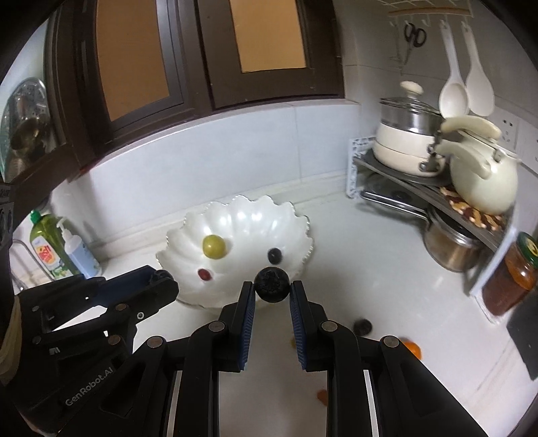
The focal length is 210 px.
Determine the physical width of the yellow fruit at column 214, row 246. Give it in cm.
Around 4.5cm

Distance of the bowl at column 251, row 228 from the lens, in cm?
Around 45.3cm

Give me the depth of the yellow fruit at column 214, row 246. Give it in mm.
Around 381mm

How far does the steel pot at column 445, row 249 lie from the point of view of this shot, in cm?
Around 29.1cm

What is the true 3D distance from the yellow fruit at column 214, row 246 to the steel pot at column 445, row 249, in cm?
Around 45.0cm

